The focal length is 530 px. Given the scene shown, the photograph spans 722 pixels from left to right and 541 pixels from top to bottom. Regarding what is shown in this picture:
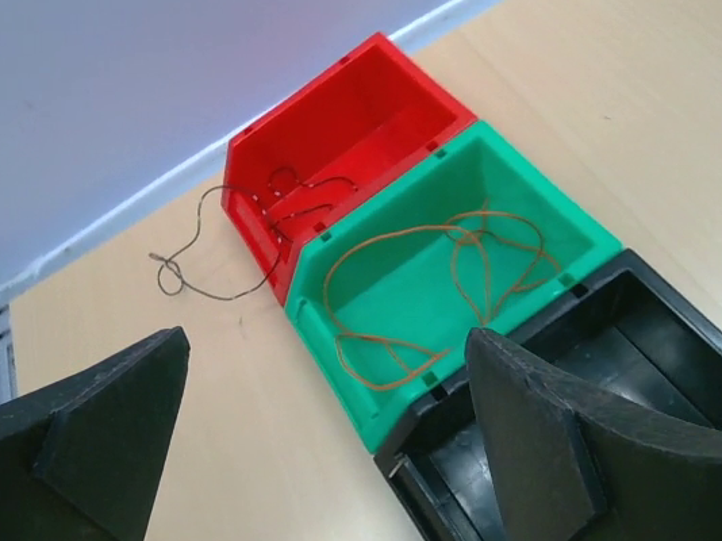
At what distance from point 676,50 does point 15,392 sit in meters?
0.628

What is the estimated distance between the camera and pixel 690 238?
34.7 cm

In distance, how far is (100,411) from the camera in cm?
9.7

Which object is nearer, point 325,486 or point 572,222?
point 572,222

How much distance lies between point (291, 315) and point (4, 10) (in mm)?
283

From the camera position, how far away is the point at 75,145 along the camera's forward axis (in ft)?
1.472

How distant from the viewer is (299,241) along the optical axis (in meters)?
0.347

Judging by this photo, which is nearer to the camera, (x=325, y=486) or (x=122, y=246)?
(x=325, y=486)

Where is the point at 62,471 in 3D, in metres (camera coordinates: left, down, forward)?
(0.049, 0.033, 0.084)

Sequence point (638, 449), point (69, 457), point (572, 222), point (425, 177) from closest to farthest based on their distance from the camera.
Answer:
point (638, 449) → point (69, 457) → point (572, 222) → point (425, 177)

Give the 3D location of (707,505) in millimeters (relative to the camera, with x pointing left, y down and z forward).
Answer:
(-34, 23, 53)

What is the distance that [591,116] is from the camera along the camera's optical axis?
16.03 inches

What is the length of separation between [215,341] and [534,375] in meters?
0.353

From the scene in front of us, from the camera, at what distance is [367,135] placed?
18.06 inches

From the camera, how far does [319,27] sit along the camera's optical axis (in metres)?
0.467

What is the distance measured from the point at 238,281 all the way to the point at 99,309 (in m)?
0.142

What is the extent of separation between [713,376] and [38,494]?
292 mm

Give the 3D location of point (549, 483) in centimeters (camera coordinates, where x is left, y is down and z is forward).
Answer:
(-3.3, 3.7, 9.2)

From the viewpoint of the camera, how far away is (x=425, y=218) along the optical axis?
1.203ft

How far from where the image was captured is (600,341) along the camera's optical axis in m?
0.332

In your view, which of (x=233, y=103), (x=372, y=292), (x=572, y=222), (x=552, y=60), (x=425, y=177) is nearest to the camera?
(x=572, y=222)

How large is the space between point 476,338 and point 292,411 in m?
0.256

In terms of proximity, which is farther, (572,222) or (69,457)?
(572,222)
